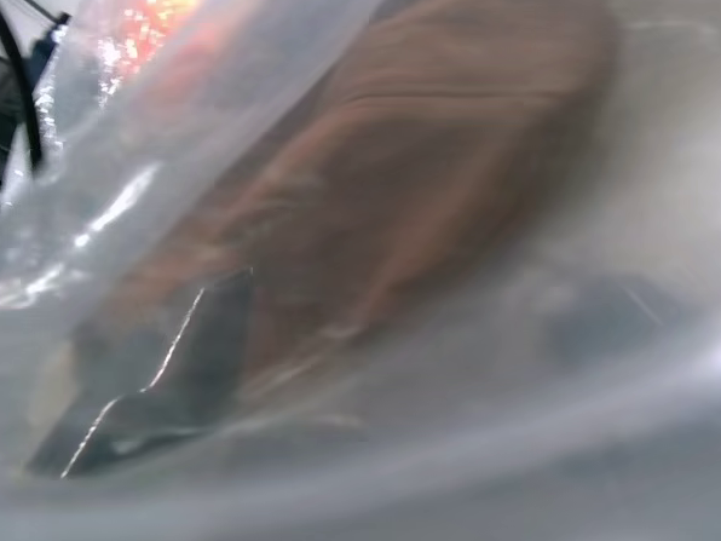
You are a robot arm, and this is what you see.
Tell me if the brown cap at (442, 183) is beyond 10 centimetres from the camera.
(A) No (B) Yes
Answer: B
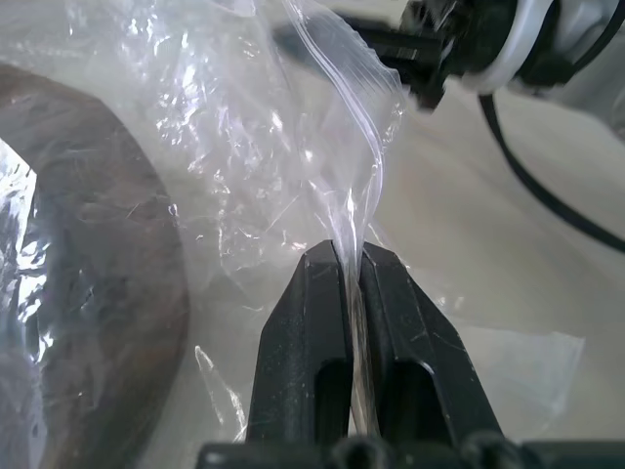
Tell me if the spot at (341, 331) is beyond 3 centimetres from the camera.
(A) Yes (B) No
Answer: A
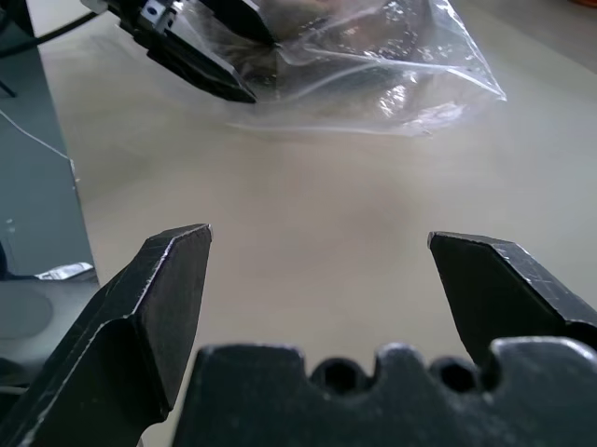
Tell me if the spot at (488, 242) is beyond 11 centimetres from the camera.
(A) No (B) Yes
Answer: A
